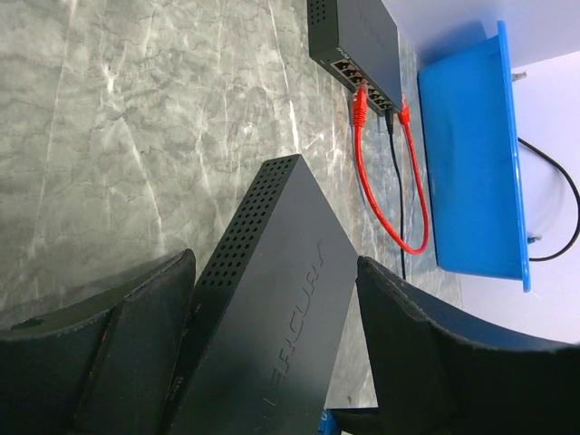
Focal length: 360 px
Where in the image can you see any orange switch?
Not in frame
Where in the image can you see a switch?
x=273, y=300
